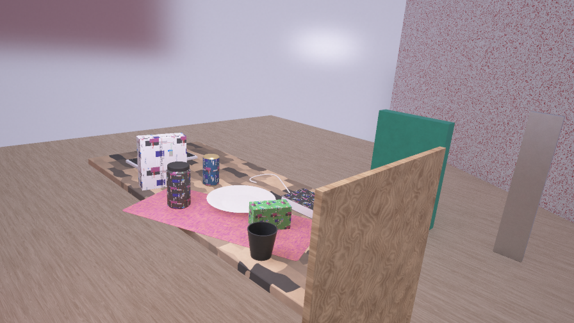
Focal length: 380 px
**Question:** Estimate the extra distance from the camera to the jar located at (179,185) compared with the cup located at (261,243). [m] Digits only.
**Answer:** 0.27

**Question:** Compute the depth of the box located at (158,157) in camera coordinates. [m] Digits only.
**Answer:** 1.46

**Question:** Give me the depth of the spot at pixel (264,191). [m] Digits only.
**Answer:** 1.48

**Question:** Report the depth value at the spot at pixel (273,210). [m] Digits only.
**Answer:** 1.21

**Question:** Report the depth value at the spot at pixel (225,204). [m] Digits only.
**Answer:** 1.39

